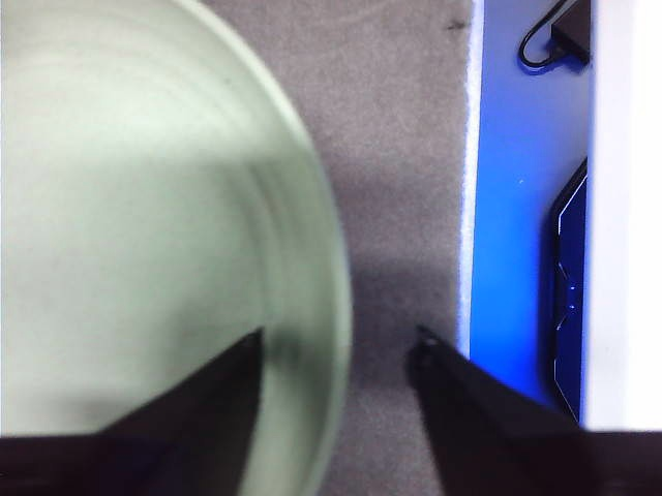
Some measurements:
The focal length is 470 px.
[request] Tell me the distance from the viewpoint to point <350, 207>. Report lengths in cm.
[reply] 24.1
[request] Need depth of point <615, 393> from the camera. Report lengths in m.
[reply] 0.187
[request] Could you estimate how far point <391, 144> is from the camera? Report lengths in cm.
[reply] 23.5
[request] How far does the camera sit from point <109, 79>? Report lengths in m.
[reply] 0.129
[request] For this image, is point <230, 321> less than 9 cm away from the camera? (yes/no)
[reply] no
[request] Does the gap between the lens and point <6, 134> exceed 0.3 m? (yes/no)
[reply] no
